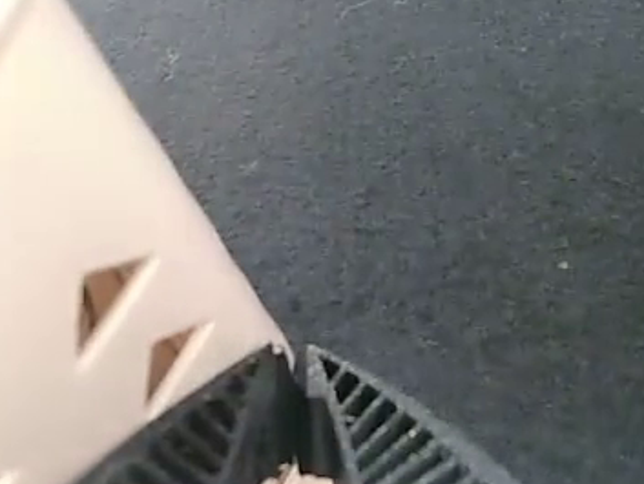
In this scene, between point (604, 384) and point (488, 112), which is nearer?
point (604, 384)

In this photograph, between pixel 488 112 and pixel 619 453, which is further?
pixel 488 112

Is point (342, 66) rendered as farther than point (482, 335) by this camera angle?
Yes

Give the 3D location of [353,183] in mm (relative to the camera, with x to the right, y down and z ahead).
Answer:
(9, -18, 253)

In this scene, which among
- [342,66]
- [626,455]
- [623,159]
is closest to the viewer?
[626,455]

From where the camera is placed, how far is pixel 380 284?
23.2 cm

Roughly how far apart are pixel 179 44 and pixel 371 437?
0.758ft

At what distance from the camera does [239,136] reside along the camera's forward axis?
0.910 feet

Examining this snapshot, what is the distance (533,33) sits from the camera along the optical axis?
25.9 cm

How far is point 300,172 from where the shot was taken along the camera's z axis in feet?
0.853

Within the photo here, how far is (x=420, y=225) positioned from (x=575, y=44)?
0.075 metres

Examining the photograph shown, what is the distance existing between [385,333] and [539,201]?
56 millimetres

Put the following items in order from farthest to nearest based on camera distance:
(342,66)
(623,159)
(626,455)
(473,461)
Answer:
(342,66)
(623,159)
(626,455)
(473,461)

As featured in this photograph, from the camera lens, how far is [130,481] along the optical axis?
98 mm

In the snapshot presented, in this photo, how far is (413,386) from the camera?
213 millimetres

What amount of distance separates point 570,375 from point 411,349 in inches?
1.62

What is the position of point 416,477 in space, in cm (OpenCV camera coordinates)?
(1.1, 2.8, 9.9)

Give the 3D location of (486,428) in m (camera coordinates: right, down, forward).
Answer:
(0.040, 0.046, 0.201)

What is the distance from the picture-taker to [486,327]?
215 millimetres

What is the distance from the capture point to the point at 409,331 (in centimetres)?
22.1

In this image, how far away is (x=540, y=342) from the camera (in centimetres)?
20.9

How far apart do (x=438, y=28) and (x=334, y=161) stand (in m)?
0.058

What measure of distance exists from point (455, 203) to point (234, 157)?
0.256 feet
